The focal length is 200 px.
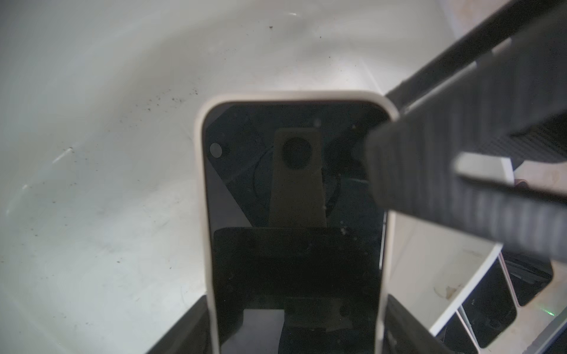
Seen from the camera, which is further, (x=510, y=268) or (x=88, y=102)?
(x=510, y=268)

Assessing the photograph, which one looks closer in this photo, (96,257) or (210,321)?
(210,321)

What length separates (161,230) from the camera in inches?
6.40

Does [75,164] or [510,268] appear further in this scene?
[510,268]

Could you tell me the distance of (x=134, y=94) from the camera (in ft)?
0.490

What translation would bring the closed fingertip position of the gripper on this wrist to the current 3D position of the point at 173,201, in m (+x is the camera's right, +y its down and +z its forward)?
(-0.095, -0.037, 0.068)

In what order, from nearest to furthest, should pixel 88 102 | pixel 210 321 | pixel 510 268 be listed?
1. pixel 210 321
2. pixel 88 102
3. pixel 510 268

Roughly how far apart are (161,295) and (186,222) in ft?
0.197

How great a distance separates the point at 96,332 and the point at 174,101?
0.588 feet

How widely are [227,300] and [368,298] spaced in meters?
0.054

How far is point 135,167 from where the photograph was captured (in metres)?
0.156

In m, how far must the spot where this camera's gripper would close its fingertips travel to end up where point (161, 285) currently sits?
0.130

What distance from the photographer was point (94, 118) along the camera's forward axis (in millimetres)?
144

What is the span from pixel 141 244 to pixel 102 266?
0.030m

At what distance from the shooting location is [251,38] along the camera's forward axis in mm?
166

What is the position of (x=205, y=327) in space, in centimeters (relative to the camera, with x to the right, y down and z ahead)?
(-3.3, 5.3, 7.8)

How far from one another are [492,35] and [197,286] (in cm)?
22.1

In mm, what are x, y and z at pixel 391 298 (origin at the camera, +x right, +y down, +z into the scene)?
(44, 46, 85)

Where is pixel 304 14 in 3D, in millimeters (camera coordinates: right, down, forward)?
(14, -141, 175)

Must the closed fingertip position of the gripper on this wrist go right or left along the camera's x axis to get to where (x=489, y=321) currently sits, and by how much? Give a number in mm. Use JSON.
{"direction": "right", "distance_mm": 249}

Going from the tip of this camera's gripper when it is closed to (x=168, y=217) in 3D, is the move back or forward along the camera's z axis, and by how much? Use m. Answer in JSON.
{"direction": "forward", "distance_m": 0.068}

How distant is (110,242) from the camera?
0.507 feet

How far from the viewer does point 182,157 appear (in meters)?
0.163

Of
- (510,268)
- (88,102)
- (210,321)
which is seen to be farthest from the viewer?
(510,268)

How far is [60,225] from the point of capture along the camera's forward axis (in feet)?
0.480

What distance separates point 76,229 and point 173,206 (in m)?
0.068

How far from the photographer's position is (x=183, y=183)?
0.538 feet
